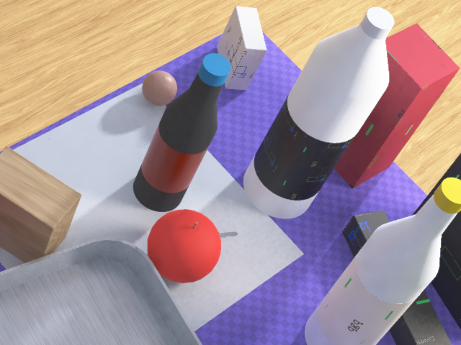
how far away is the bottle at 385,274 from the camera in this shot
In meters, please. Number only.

1.19

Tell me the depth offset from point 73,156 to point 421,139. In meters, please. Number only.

1.55

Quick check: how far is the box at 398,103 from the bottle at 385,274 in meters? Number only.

0.26

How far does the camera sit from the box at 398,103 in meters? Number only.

1.37

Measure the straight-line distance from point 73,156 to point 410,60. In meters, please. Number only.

0.40

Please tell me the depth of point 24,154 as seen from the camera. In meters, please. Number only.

1.36

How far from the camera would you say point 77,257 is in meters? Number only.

1.29

